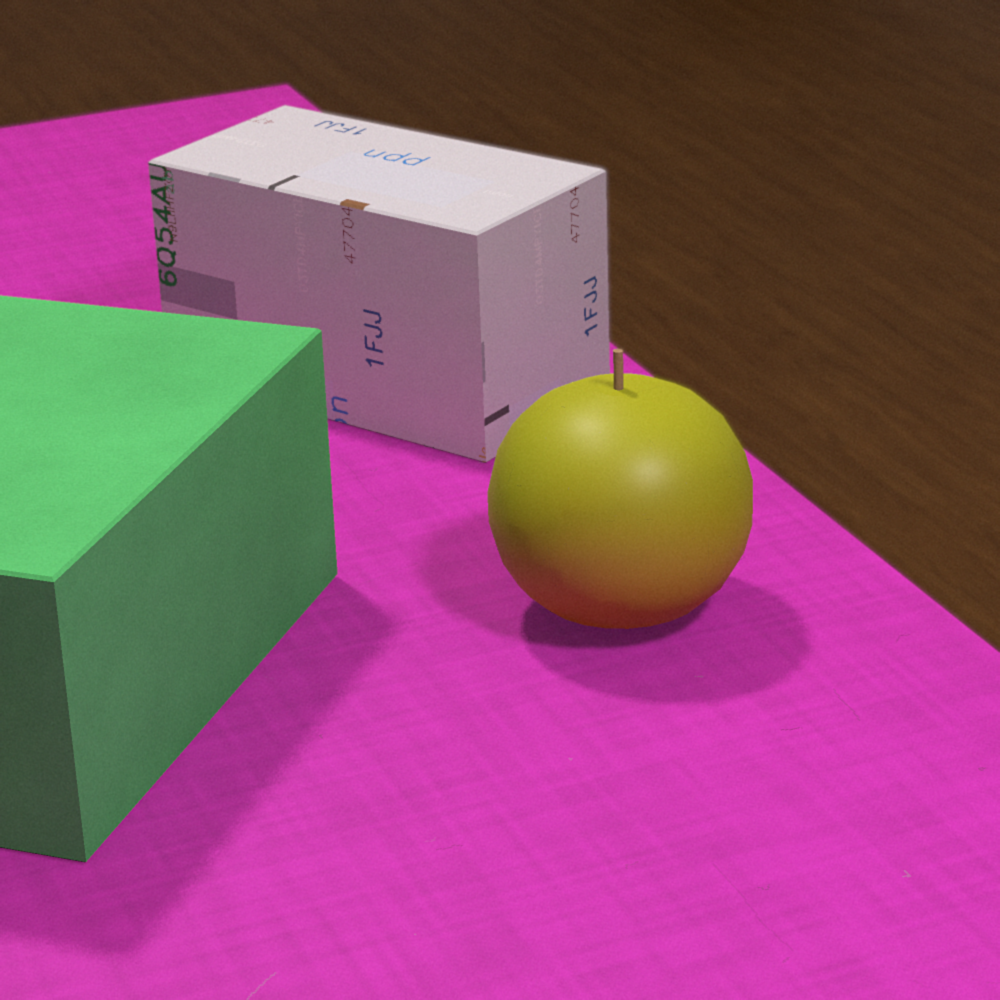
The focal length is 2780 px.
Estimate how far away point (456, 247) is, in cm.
78.0
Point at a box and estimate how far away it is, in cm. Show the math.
Pixel: (395, 266)
Opposite edges: (155, 238), (608, 328)
Span in pixels = √((608 − 155)² + (328 − 238)²) = 462 px
Real span ≈ 14.1 cm
Depth = focal length × real span / span in pixels = 2780 × 14.1 / 462 = 84.8 cm
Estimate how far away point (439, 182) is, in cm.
81.3
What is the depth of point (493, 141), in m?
3.274
